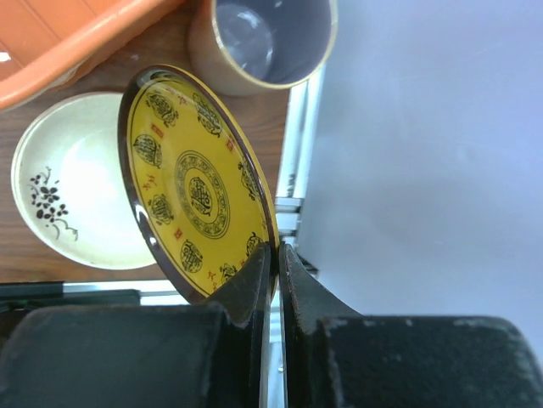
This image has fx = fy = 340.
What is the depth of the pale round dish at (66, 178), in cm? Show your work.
Actual size ≈ 13.6 cm
Opposite edges: (59, 103), (91, 265)
Apparent size = √((91 - 59)² + (265 - 103)²) = 165 px
Depth = focal length × actual size / apparent size = 340 × 13.6 / 165 = 28.0 cm
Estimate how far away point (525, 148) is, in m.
0.20
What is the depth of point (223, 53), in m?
0.20
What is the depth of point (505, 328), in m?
0.03
